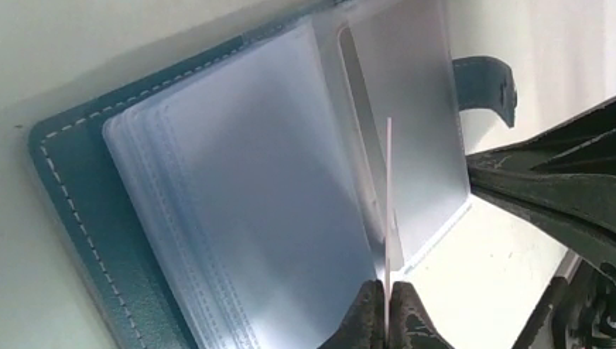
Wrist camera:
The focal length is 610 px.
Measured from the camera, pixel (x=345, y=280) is 18 cm away.
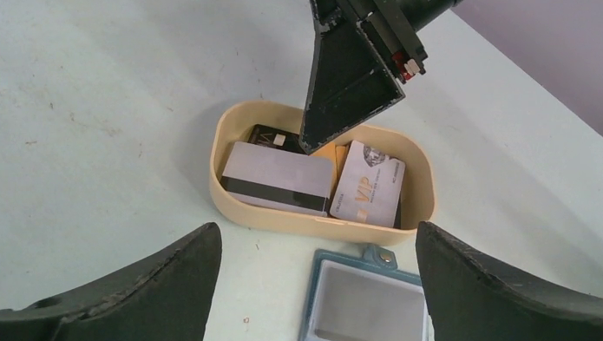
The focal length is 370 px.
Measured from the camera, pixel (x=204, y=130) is 34 cm away.
